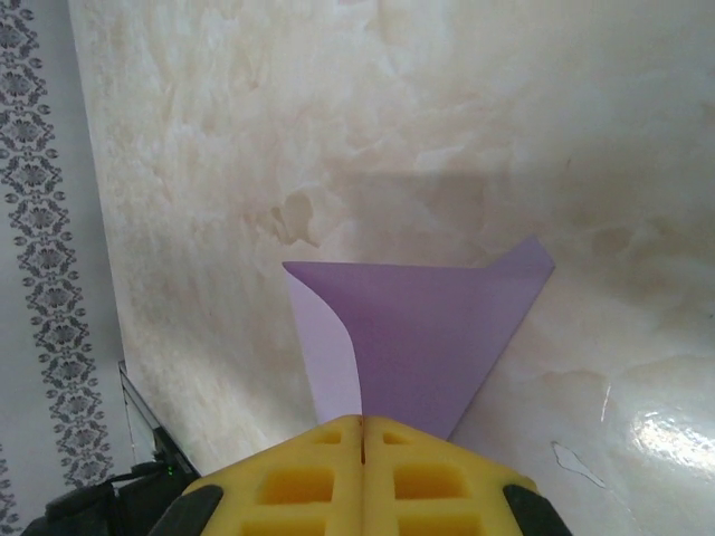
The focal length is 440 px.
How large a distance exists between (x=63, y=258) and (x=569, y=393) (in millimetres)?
715

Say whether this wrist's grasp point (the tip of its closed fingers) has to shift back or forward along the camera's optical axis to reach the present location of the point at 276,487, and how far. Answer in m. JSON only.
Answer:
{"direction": "back", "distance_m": 0.023}

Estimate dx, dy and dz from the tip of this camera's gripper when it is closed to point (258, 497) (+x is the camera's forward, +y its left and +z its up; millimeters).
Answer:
(-30, 15, 3)

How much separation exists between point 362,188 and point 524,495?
5.51 inches

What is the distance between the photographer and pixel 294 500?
0.072m

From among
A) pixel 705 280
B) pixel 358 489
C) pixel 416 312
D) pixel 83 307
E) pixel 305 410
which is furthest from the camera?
pixel 83 307

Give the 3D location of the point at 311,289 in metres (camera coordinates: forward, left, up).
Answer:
(0.130, 0.014, -0.005)

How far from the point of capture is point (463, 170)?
0.143 m

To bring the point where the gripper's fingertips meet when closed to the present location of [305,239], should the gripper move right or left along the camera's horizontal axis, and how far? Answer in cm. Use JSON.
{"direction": "left", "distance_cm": 2.7}

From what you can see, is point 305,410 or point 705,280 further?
point 305,410

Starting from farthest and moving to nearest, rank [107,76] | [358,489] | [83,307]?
[83,307], [107,76], [358,489]

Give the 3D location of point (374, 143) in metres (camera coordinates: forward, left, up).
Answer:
(0.172, -0.007, 0.051)

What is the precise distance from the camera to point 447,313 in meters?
0.128

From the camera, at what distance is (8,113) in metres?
0.577

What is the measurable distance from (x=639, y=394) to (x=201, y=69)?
0.962 feet

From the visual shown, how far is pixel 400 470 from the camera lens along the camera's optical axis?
7.0cm

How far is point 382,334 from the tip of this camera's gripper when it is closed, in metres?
0.033

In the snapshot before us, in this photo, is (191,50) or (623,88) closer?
(623,88)

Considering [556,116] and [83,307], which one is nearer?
[556,116]

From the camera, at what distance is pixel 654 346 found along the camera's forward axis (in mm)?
108

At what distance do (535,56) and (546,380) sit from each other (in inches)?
3.66

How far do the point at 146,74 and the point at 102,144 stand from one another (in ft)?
0.720

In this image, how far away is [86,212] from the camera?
64.9cm

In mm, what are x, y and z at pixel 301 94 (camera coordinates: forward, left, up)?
(204, 26, 83)

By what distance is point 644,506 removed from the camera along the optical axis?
11.7 cm

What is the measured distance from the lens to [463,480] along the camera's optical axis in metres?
0.066

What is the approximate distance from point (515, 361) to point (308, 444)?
0.086 m
